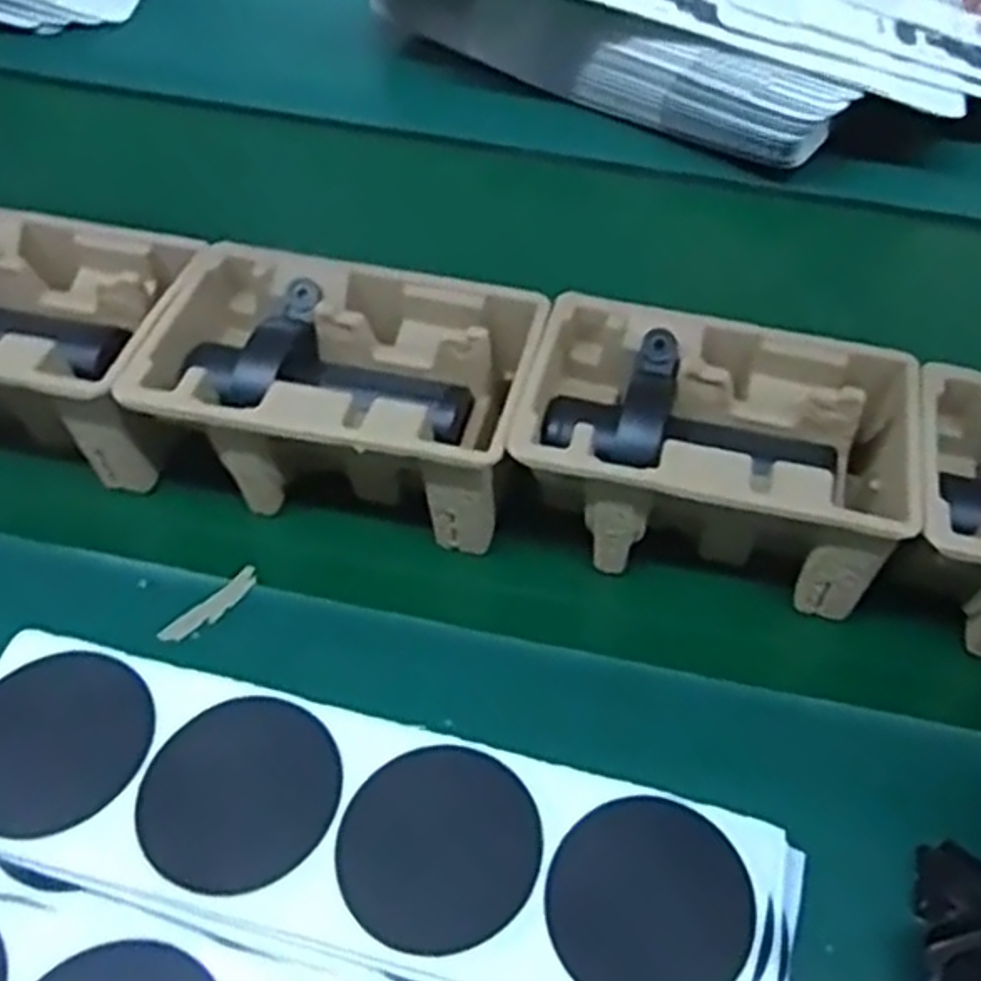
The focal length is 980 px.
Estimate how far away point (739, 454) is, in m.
0.549
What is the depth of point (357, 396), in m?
0.568
